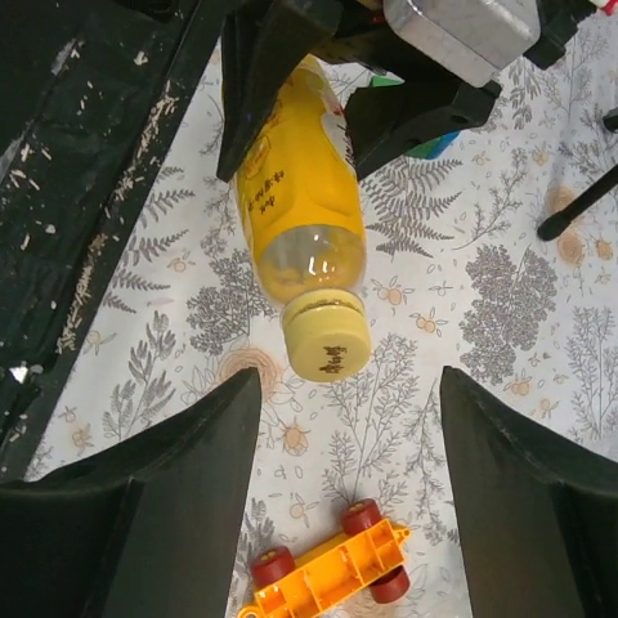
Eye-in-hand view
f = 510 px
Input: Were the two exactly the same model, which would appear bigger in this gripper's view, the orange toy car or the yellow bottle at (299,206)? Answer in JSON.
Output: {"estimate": "the yellow bottle"}
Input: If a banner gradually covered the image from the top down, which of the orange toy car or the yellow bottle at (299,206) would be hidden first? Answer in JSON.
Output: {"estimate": "the yellow bottle"}
